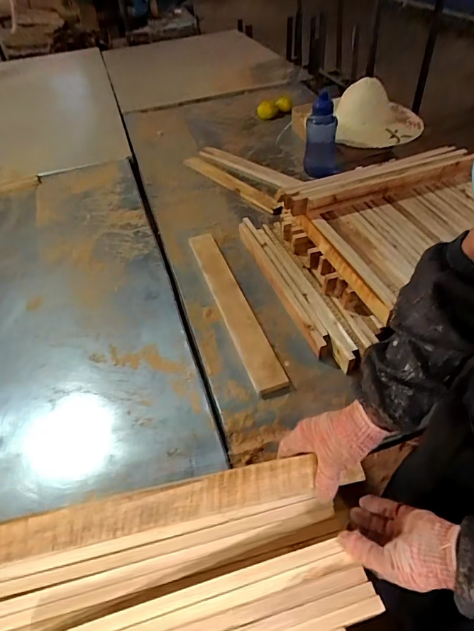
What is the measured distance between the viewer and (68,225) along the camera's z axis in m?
1.228

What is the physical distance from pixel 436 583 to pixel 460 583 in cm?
4.4

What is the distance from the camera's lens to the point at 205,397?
0.778 m

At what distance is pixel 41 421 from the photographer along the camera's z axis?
2.567 feet

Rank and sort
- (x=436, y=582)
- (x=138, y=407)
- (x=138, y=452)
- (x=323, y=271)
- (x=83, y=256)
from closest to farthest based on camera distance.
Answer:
(x=436, y=582) < (x=138, y=452) < (x=138, y=407) < (x=323, y=271) < (x=83, y=256)

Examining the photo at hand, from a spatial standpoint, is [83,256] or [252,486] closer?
[252,486]

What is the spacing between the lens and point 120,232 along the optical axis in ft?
3.892

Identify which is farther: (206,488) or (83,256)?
(83,256)

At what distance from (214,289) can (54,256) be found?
1.492 feet

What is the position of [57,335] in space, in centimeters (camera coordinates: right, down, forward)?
(-41.0, 4.6, 92.2)

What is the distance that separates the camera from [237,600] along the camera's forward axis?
0.501 m

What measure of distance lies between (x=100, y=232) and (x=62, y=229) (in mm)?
119

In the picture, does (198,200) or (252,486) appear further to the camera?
(198,200)

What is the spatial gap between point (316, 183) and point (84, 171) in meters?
0.896

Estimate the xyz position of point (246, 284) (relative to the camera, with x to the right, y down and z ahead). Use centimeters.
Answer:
(2.4, -7.7, 101.1)

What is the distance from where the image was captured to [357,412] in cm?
51.5

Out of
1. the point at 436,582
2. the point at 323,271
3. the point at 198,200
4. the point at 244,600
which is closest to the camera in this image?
the point at 436,582

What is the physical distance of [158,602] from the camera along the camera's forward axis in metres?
0.507

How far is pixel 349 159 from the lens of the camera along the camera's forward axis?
4.728 feet

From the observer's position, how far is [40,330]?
93.7 cm

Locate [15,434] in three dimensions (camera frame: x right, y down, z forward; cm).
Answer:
(-42.5, 22.9, 77.3)

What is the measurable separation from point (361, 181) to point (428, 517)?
78.0 centimetres

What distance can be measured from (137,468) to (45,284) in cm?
56.0
